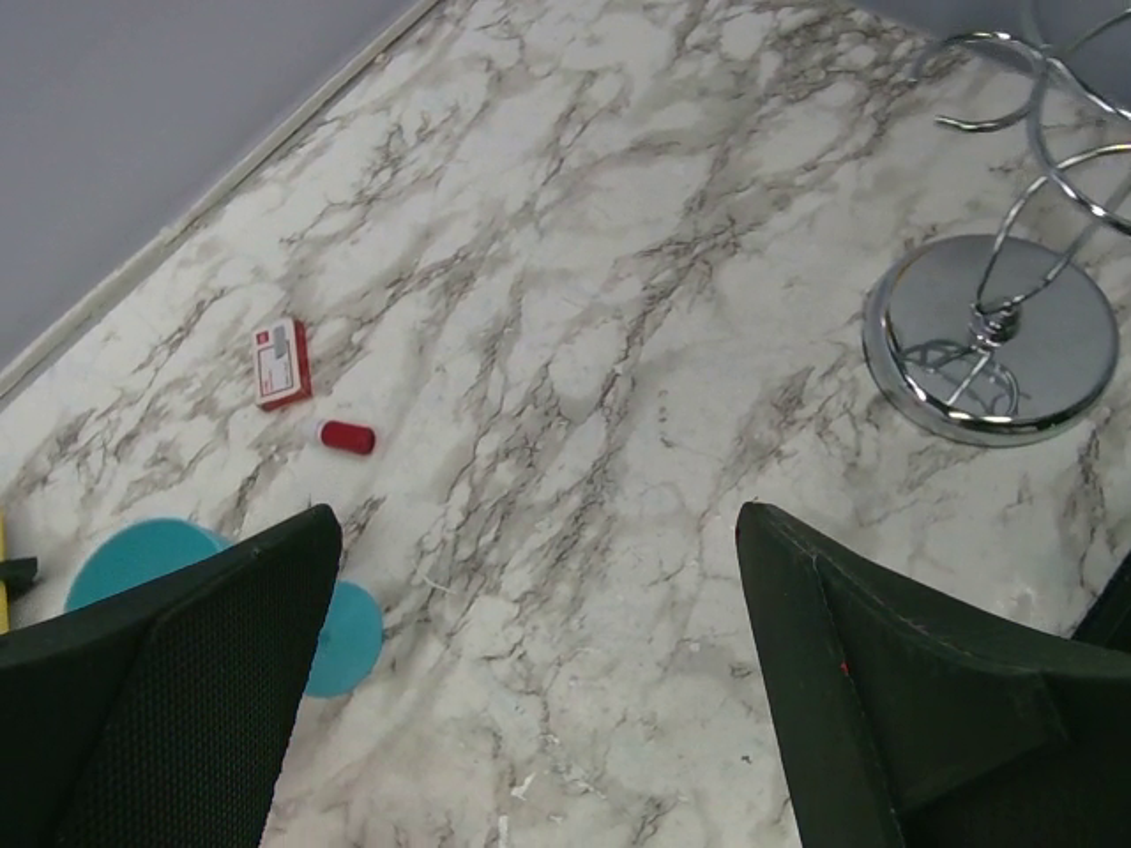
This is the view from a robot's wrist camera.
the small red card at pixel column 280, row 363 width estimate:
4.1 centimetres
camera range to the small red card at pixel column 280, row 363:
52.6 centimetres
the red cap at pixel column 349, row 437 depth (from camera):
49.1 centimetres
